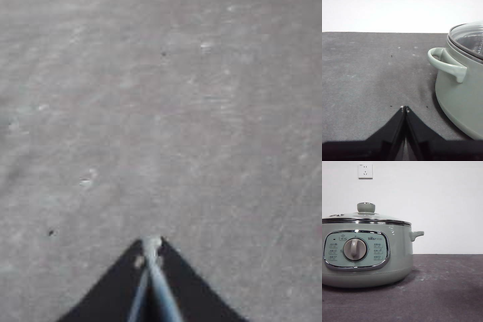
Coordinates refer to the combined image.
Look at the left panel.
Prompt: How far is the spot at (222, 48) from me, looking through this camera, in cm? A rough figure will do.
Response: Approximately 50 cm.

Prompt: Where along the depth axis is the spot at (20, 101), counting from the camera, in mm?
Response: It's 495 mm away.

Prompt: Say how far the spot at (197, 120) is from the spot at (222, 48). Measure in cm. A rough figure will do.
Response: Just about 12 cm.

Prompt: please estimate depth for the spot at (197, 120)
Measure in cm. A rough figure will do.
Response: It's 41 cm away.

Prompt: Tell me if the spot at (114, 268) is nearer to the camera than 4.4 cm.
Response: no

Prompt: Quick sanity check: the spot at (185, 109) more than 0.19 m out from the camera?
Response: yes

